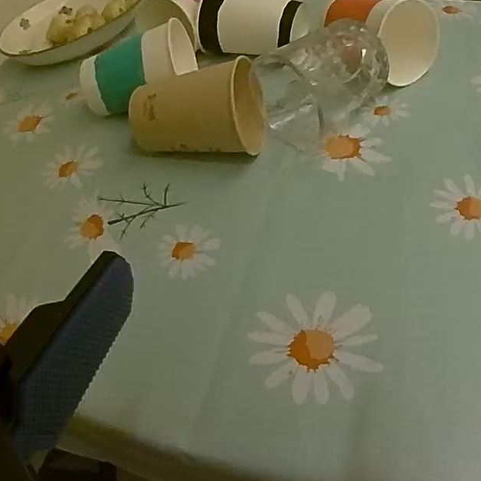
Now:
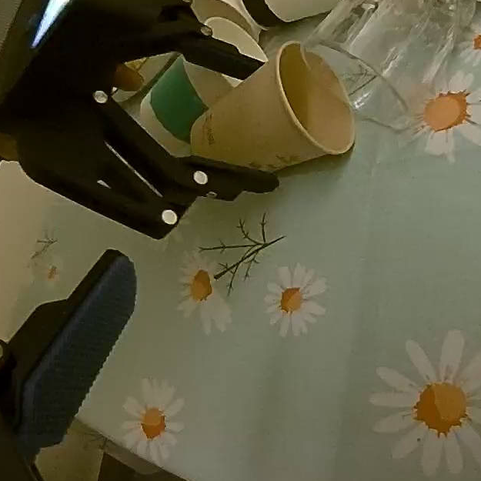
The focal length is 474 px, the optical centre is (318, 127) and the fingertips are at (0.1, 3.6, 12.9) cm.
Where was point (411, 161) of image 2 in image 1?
[309, 172]
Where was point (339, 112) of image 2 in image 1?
[257, 126]
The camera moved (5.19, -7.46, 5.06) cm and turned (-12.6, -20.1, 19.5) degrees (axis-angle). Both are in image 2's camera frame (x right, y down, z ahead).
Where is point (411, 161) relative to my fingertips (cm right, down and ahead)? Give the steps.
Same point in image 1: (309, 172)
Lens distortion: small
Without the rotation = (309, 172) rotated by (12.6, 20.1, -19.5) degrees = (477, 39)
Parallax in y = 39 - 161 = -122 px
Pixels from centre = 39 - 127 = -88 px
Depth = (focal length × move down - pixels from centre × move ahead) / parallax = (474 × (-7.46) - (-88) × 5.06) / (-122) = (-3536.04 - (-445.28)) / (-122) = -3090.76 / (-122) = 25.3 cm
Right of the camera = (x - centre x) × depth / focal length = (411 - 318) × 25.3 / 474 = 5.0 cm
Down from the camera = (y - centre y) × depth / focal length = (161 - 127) × 25.3 / 474 = 1.8 cm
From the fingertips = (right, down, depth) - fingertips = (5.0, 1.8, 25.3) - (0.1, 3.6, 12.9) = (4.9, -1.8, 12.4) cm
If I closed now, would that point be between the fingertips? no
